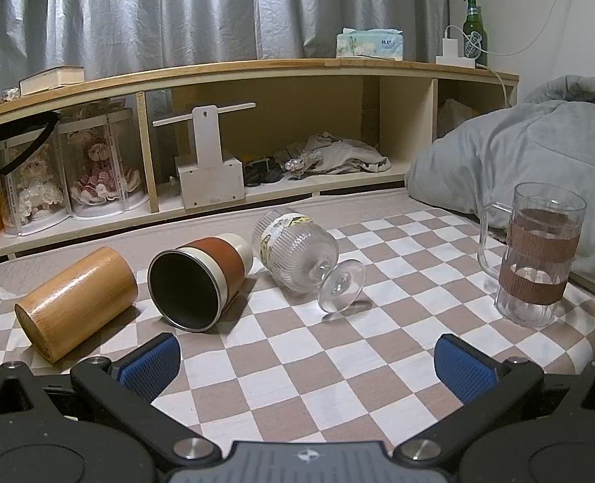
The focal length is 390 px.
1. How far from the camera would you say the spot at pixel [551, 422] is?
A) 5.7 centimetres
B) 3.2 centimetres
A
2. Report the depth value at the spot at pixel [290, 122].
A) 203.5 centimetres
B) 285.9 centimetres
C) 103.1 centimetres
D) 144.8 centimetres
C
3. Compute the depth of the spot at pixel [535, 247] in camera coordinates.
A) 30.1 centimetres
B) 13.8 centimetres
A
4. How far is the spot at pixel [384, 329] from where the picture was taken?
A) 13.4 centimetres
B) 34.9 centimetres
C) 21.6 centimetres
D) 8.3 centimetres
B
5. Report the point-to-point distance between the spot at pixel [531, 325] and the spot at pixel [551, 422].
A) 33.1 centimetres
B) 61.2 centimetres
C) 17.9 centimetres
A
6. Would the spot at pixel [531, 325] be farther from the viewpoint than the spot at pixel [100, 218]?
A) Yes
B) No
B
